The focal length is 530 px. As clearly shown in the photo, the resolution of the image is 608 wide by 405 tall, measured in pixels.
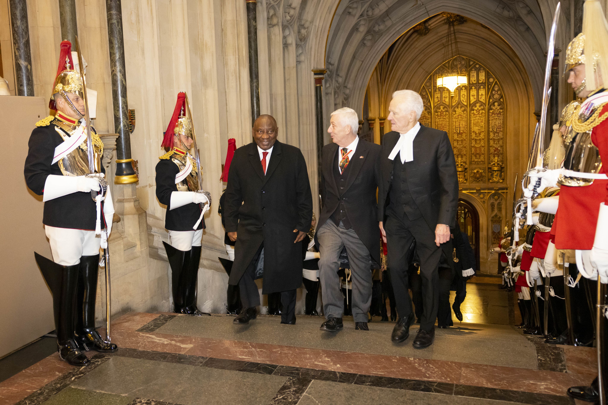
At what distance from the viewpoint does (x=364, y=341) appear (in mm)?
3398

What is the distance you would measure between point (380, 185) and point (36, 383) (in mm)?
2324

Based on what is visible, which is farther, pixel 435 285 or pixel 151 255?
pixel 151 255

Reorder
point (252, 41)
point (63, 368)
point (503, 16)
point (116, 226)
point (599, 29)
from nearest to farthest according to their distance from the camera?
point (599, 29)
point (63, 368)
point (116, 226)
point (252, 41)
point (503, 16)

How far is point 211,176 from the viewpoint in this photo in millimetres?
6902

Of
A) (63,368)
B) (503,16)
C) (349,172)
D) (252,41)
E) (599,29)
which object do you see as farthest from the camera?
(503,16)

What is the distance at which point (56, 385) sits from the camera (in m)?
2.81

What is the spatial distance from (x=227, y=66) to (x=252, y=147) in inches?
157

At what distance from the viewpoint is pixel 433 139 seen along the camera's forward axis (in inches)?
130

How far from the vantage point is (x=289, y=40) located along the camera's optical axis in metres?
10.2

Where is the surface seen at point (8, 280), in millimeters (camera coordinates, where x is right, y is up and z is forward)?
(-1966, -520, 3512)

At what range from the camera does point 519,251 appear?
511 cm

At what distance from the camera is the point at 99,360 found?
316cm

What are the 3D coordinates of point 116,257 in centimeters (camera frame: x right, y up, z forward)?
(-152, -45, 428)

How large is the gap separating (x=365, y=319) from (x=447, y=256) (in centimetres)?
76

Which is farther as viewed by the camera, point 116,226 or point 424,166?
point 116,226

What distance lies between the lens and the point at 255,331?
3742 millimetres

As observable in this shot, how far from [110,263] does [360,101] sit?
12098 millimetres

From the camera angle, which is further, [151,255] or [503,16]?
[503,16]

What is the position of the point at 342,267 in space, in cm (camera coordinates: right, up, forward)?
(28, -48, 386)

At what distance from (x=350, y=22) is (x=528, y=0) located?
437cm

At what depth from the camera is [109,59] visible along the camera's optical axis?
4.72m

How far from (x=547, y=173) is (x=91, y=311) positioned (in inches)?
111
